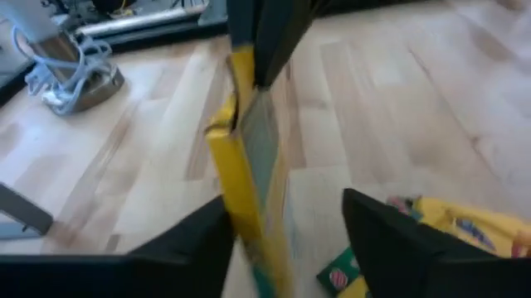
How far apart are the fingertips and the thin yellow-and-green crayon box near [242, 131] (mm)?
approx 47 mm
